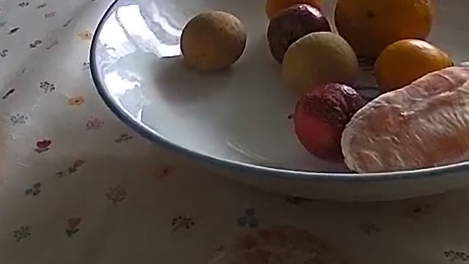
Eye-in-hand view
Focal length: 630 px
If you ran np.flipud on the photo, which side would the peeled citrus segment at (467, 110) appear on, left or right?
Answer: Right.
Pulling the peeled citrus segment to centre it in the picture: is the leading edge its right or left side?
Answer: Left.
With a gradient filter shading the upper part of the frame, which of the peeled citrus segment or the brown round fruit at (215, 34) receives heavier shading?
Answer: The brown round fruit.
